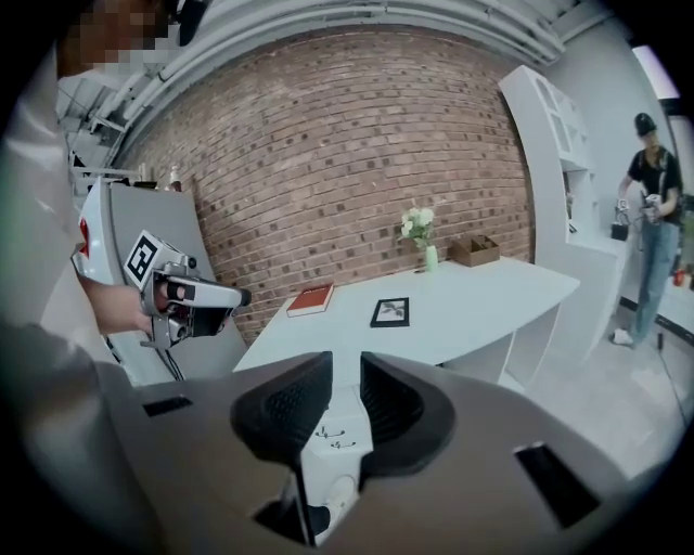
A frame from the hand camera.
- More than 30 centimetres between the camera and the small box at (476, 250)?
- yes
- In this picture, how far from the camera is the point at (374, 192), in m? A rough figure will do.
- 0.77 metres
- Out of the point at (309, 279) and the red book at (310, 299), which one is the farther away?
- the point at (309, 279)
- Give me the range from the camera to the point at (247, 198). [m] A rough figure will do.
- 0.76 metres
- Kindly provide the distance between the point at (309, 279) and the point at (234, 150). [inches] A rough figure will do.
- 34 inches
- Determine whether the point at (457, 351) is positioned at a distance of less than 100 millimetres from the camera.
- no
